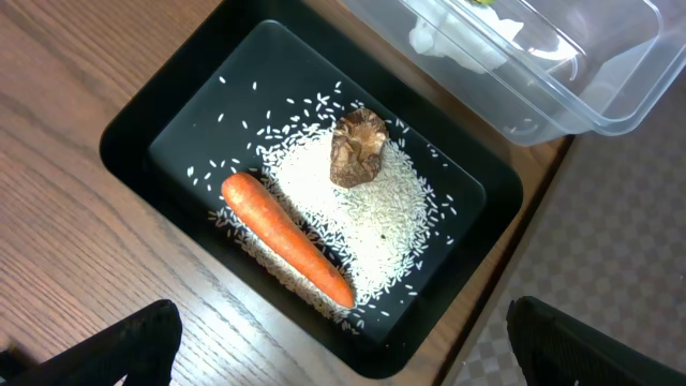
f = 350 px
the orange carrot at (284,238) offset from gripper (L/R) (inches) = left 1.8
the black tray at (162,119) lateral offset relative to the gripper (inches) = left 5.8
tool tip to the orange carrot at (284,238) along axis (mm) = 147
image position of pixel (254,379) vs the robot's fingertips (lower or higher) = lower
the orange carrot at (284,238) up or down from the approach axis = down
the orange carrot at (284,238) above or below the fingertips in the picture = above
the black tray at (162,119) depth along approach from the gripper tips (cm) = 20.6
